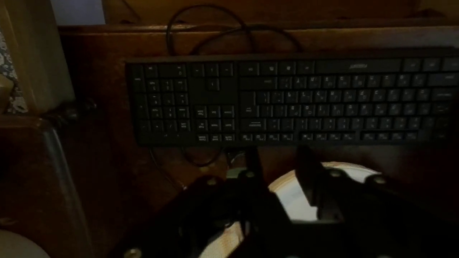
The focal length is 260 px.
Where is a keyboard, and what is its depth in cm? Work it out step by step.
Location: (360, 98)
Edge pixels: (292, 54), (293, 144)
Apparent size = √((293 − 292)² + (144 − 54)²) = 90 px
Actual size ≈ 12.5 cm
Distance from the camera = focal length × actual size ÷ apparent size = 260 × 12.5 ÷ 90 = 36.1 cm
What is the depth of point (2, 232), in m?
0.343
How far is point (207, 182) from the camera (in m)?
0.119
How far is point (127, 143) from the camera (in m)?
0.426
